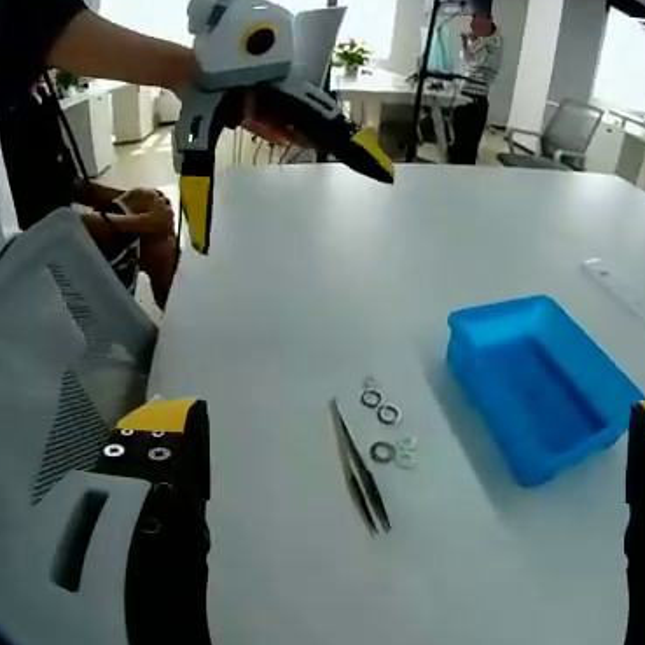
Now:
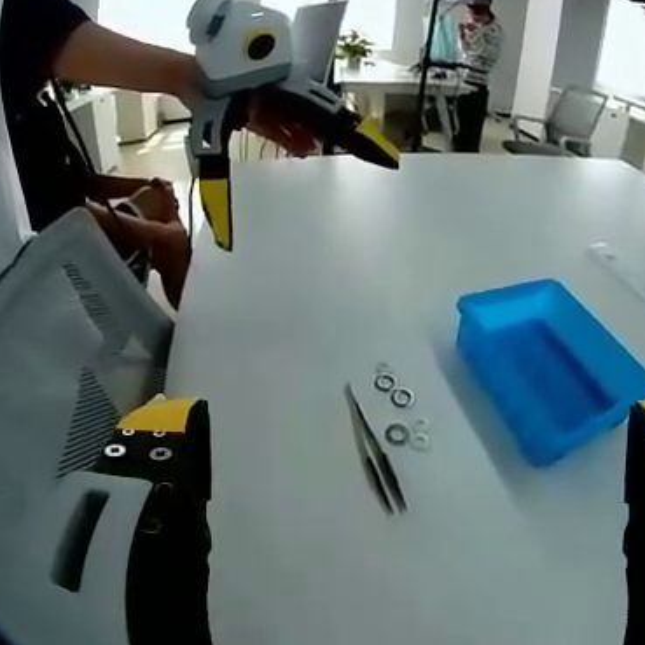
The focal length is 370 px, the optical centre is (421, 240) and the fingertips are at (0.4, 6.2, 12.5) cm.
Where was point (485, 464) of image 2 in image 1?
[472, 483]
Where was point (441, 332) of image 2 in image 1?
[431, 348]
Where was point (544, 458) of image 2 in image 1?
[534, 479]
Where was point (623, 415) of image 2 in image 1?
[616, 434]
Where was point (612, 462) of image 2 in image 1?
[604, 481]
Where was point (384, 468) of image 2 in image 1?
[368, 486]
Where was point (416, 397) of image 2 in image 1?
[404, 414]
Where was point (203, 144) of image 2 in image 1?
[189, 138]
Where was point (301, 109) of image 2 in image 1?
[297, 111]
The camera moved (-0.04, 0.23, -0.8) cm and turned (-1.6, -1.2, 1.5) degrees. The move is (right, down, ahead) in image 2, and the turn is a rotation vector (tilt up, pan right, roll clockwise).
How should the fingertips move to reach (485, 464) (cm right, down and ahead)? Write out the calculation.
In image 1: (472, 483)
Lens distortion: too large to triangulate
Depth by eye ≈ 24.3 cm
Right of the camera ≈ 4.8 cm
Down from the camera ≈ 17.1 cm
Offset = (right, down, depth) − fingertips = (4.8, 17.1, 24.3) − (0.4, 6.2, 12.5) = (4.4, 10.9, 11.8) cm
Between the fingers? no
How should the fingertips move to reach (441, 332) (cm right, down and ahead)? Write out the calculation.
In image 1: (431, 348)
Lens distortion: small
Corrected for the turn = (431, 348) rotated by (1.6, 1.2, -1.5) degrees = (441, 337)
Disparity in y = 337 − 332 = 5 px, too small to triangulate
Depth by eye ≈ 36.7 cm
Right of the camera ≈ 2.0 cm
Down from the camera ≈ 9.3 cm
Offset = (right, down, depth) − fingertips = (2.0, 9.3, 36.7) − (0.4, 6.2, 12.5) = (1.6, 3.1, 24.2) cm
Between the fingers? no
